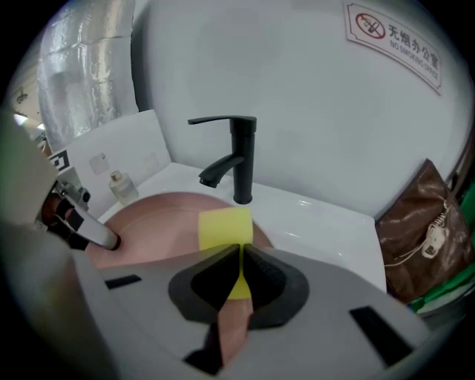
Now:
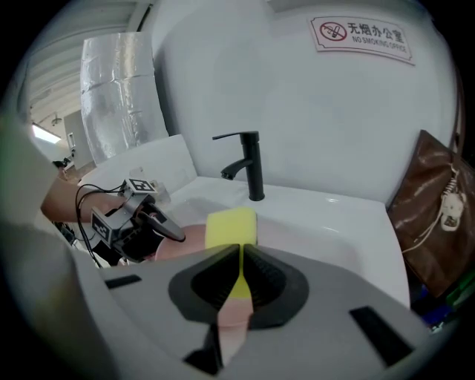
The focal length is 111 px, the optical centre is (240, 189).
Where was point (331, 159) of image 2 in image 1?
[332, 167]
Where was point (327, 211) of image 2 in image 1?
[320, 223]
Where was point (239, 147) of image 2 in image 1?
[224, 133]
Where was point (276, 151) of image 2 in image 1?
[271, 145]
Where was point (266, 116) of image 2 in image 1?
[266, 100]
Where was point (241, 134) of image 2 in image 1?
[232, 120]
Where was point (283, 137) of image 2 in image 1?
[282, 130]
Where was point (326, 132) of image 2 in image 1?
[335, 135]
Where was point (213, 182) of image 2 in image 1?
[189, 173]
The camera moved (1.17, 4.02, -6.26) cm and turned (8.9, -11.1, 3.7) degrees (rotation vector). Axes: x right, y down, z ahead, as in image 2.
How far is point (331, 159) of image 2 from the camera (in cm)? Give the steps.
Same point in image 1: (332, 167)
Lens distortion: too large to triangulate
Depth by eye ≈ 23.6 cm
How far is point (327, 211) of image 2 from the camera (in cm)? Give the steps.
Same point in image 1: (320, 223)
Lens distortion: too large to triangulate
Depth by eye ≈ 22.1 cm
